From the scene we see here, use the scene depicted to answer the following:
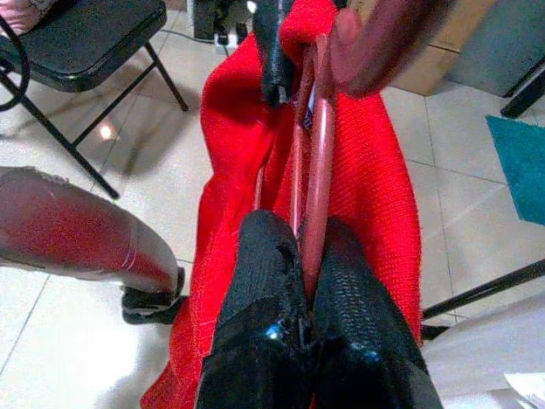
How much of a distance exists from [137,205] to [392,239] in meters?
0.965

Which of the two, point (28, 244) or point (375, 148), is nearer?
point (375, 148)

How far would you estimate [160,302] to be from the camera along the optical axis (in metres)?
0.576

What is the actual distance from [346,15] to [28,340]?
3.229 feet

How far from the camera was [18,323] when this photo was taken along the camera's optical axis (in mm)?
807

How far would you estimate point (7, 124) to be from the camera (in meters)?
1.038

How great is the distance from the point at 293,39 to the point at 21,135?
118.5 cm

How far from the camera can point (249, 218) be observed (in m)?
0.086

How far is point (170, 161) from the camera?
1.057 metres

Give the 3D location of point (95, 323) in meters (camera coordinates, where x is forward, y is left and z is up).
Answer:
(0.834, 0.418, -0.282)

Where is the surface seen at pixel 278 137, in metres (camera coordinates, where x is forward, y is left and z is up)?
(0.181, -0.003, 0.034)

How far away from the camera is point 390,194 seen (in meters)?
0.093

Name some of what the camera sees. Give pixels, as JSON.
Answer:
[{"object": "black folding chair", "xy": [78, 38]}]

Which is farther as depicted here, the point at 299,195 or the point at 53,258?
the point at 53,258

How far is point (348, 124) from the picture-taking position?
0.334 ft

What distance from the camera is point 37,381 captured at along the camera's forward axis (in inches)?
30.02

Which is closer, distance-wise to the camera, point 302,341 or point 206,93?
point 302,341

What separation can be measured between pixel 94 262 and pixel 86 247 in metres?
0.024
